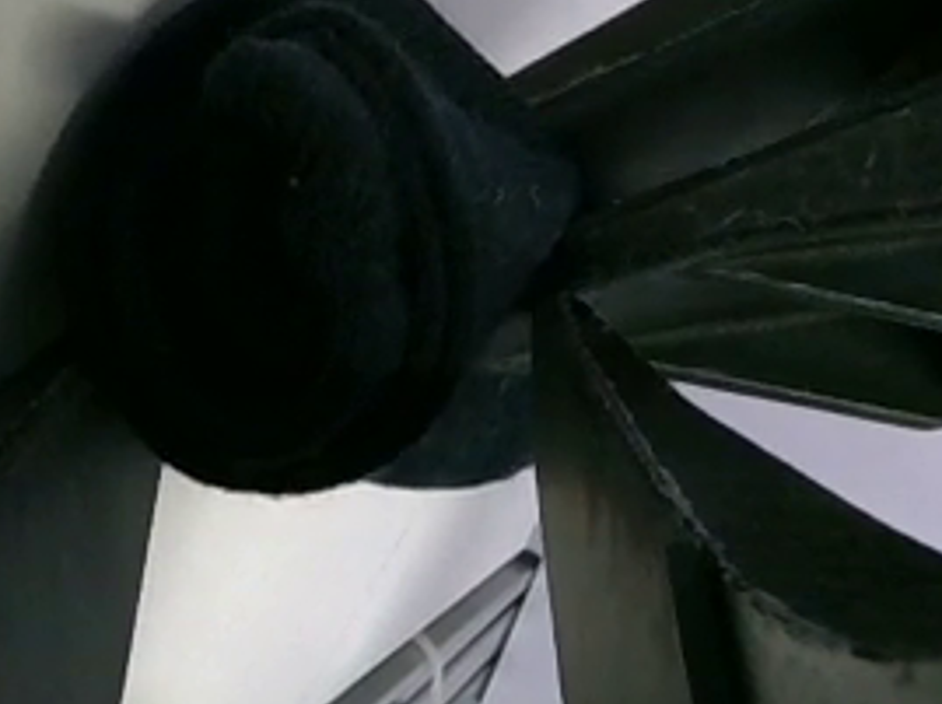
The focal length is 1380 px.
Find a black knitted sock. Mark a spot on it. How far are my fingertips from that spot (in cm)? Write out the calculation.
Where the fingertips would meet: pixel (339, 315), depth: about 14.9 cm
Black knitted sock: pixel (309, 197), depth: about 11.7 cm
Ahead = object depth - fingertip depth = 11.7 - 14.9 = -3.2 cm
Right of the fingertips: about -0.1 cm
Down from the fingertips: about -1.4 cm
Total distance = sqrt(ahead^2 + right^2 + down^2) = sqrt((-3.2)^2 + (-0.1)^2 + (-1.4)^2) = 3.5 cm
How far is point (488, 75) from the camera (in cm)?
14.5
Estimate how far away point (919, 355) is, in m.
0.174
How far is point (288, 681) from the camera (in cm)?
28.9
